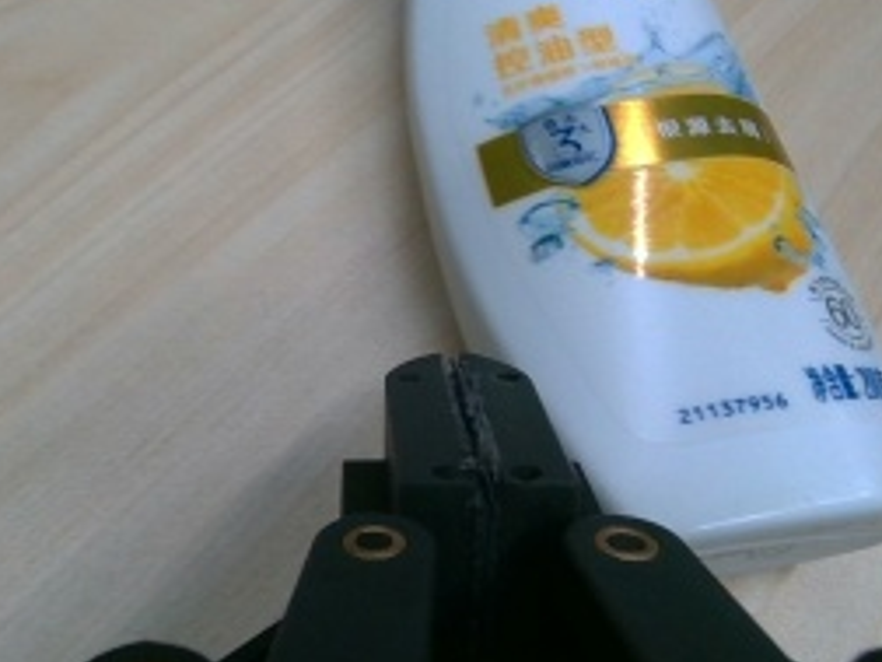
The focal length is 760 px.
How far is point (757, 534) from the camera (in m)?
0.102
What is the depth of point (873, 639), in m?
0.122
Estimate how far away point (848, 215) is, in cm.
16.1
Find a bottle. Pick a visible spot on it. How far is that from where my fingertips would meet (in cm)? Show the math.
Where the fingertips would meet: pixel (449, 418), depth ~ 11.4 cm
Bottle: pixel (649, 281), depth ~ 11.3 cm
Ahead = object depth - fingertip depth = 11.3 - 11.4 = -0.1 cm
Right of the fingertips ~ 3.0 cm
Down from the fingertips ~ -2.0 cm
Straight-line distance = sqrt(ahead**2 + right**2 + down**2) = sqrt((-0.1)**2 + 3.0**2 + (-2.0)**2) = 3.6 cm
